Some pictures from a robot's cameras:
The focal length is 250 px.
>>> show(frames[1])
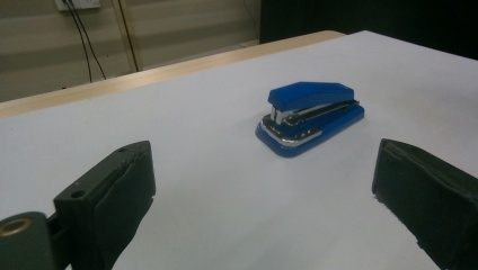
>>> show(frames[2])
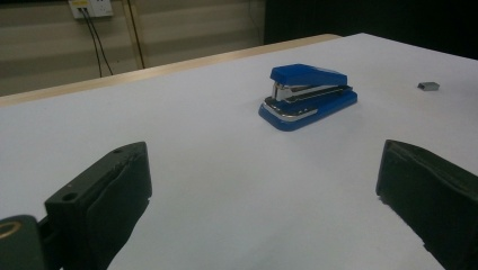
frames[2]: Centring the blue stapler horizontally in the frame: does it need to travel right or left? left
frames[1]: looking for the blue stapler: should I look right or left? right
